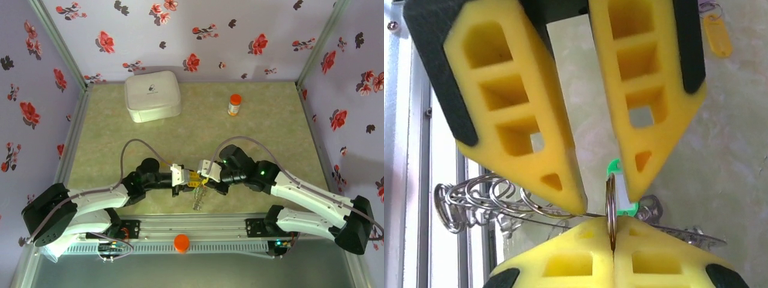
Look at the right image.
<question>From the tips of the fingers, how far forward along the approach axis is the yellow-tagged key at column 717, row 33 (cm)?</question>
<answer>about 23.7 cm</answer>
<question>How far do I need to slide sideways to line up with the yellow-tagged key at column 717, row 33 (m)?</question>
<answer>right: 0.108 m</answer>
